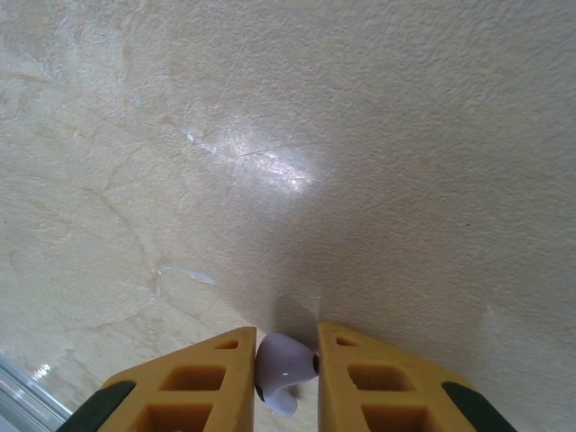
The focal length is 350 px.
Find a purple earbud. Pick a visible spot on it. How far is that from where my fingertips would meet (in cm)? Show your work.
Where the fingertips would meet: pixel (293, 348), depth ≈ 9.4 cm
Purple earbud: pixel (286, 364), depth ≈ 8.2 cm
Ahead = object depth - fingertip depth = 8.2 - 9.4 = -1.2 cm
Right of the fingertips ≈ -0.2 cm
Down from the fingertips ≈ -0.1 cm
Straight-line distance = √(ahead² + right² + down²) = √((-1.2)² + (-0.2)² + (-0.1)²) = 1.2 cm
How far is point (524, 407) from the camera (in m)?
0.076
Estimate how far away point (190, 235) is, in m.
0.094
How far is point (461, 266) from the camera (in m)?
0.068
